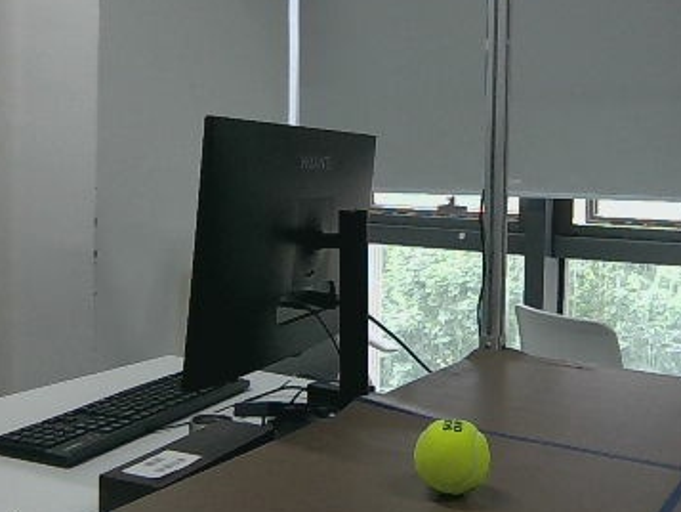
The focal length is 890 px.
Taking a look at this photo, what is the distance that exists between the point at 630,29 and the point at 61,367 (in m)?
1.827

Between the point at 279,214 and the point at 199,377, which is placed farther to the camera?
the point at 279,214

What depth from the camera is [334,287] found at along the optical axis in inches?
52.73

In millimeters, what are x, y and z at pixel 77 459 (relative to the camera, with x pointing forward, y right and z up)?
(1185, -339, -261)

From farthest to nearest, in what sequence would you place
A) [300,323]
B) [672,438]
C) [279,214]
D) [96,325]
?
1. [96,325]
2. [300,323]
3. [279,214]
4. [672,438]

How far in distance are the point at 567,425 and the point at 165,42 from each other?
1.837 metres

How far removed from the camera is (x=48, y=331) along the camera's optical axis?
2.440 m

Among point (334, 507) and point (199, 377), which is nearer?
point (334, 507)

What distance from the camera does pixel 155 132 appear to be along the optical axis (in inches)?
97.93

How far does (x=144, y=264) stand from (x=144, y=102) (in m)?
0.448

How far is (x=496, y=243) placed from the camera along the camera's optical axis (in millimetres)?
1369

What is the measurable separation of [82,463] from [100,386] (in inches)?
15.32

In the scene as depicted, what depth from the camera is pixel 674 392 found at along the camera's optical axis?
45.81 inches

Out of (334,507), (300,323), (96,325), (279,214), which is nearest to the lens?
(334,507)

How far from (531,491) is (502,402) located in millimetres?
291

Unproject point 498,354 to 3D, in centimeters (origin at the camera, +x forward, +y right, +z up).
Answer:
(137.2, 24.5, -15.1)

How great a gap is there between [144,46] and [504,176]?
54.86 inches

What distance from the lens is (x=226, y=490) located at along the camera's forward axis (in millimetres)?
822

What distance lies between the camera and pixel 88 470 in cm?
115.2

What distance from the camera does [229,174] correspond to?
1036 mm

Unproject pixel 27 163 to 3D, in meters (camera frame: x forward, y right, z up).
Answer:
(2.430, -0.844, 0.252)

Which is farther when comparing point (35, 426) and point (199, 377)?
point (35, 426)

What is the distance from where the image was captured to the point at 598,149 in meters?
2.543
